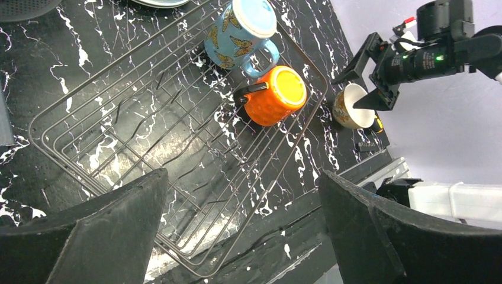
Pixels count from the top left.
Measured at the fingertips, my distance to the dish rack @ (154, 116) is 312 mm.
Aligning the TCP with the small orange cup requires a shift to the right.
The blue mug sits 305 mm from the gripper's fingertips.
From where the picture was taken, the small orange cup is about 423 mm away.
